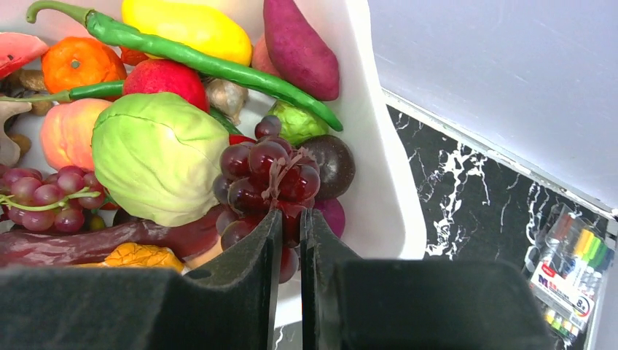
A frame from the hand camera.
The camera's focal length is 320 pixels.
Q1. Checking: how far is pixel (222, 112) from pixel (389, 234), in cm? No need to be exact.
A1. 22 centimeters

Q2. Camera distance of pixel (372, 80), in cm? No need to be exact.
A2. 25 centimeters

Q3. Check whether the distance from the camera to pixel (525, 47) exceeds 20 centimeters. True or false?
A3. True

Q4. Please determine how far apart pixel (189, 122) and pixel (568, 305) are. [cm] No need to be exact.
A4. 50 centimeters

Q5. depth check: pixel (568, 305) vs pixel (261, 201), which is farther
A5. Pixel (568, 305)

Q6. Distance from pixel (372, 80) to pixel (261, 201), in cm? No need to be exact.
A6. 15 centimeters

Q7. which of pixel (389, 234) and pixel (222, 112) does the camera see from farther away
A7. Pixel (222, 112)

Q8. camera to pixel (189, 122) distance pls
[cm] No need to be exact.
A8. 21 centimeters

